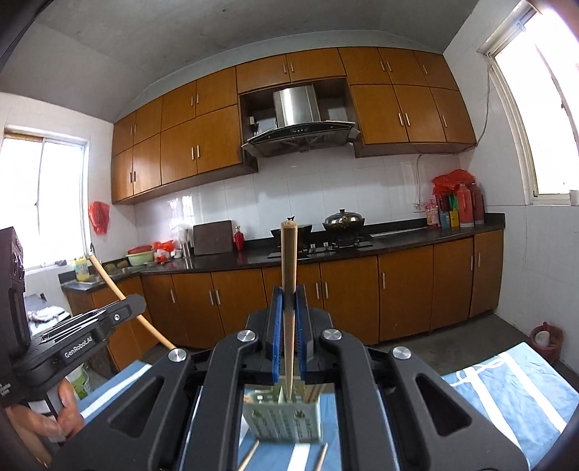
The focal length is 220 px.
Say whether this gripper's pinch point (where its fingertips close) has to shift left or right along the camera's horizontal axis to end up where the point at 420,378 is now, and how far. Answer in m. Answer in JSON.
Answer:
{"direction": "right", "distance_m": 0.040}

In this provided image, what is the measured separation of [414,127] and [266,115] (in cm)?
133.6

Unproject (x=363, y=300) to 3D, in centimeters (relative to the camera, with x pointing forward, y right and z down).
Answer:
(138.1, 48.8, 43.2)

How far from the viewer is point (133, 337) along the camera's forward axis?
1.387 metres

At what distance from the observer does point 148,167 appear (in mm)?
1751

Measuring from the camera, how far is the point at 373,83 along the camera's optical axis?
1406 mm

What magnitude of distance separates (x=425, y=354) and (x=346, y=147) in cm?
179.4

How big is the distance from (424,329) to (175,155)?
2.470 m

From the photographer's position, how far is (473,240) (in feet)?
3.979

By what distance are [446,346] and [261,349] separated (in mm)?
1735

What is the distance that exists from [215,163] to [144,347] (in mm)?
1706

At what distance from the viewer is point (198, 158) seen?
5.457 ft

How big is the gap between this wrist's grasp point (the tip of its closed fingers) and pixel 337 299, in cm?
136.6

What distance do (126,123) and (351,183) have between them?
8.170 ft

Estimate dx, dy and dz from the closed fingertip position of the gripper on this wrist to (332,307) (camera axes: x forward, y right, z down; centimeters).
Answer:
(128.4, 28.4, 43.8)

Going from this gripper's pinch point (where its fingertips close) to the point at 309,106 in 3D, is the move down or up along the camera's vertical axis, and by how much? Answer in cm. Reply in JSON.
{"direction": "up", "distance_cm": 105.7}

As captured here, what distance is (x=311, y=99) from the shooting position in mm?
1554

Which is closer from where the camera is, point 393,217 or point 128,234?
point 393,217

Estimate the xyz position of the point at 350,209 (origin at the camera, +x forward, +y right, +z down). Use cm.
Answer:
(189.3, 53.2, -22.8)

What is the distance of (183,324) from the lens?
160.7 cm

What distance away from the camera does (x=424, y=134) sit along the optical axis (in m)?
1.394

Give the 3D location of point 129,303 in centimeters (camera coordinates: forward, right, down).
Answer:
(15.3, -14.0, 6.0)

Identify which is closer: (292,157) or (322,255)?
(322,255)

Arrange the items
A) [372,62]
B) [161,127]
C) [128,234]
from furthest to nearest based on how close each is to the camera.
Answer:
[128,234], [161,127], [372,62]

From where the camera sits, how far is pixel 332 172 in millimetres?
1892

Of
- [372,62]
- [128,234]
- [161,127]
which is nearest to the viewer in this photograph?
[372,62]

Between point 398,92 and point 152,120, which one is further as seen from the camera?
point 152,120
